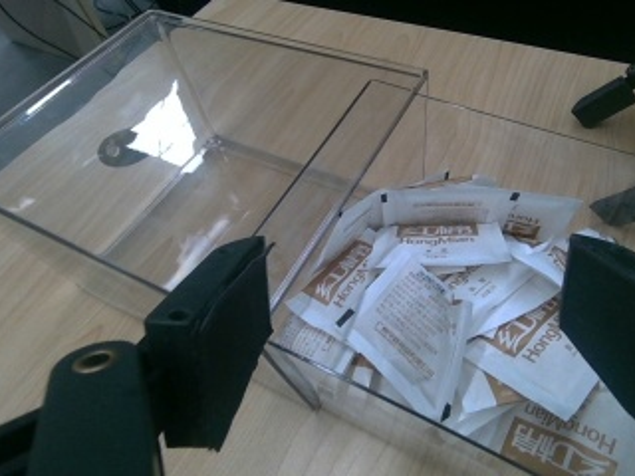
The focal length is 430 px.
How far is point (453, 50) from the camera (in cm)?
40.1
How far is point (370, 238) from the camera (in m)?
0.235
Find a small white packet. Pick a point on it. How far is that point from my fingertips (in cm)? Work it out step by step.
Where the fingertips would meet: pixel (408, 262), depth ≈ 11.2 cm
Small white packet: pixel (530, 357), depth ≈ 17.7 cm
Ahead = object depth - fingertip depth = 17.7 - 11.2 = 6.5 cm
Right of the fingertips ≈ 5.7 cm
Down from the fingertips ≈ 4.3 cm
Total distance = sqrt(ahead^2 + right^2 + down^2) = sqrt(6.5^2 + 5.7^2 + 4.3^2) = 9.7 cm
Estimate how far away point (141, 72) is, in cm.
27.0
